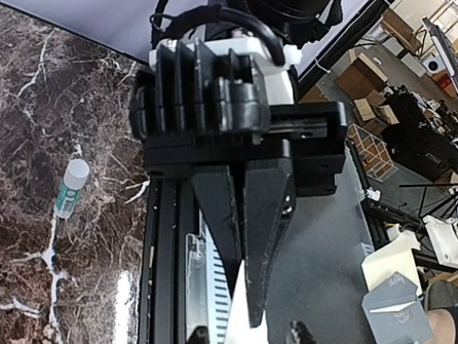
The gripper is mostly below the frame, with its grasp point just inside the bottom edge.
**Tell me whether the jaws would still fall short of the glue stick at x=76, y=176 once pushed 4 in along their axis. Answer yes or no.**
yes

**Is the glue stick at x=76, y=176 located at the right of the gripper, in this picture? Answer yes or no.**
no

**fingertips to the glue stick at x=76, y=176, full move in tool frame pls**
left by 6.6 in, down by 2.6 in, forward by 8.7 in

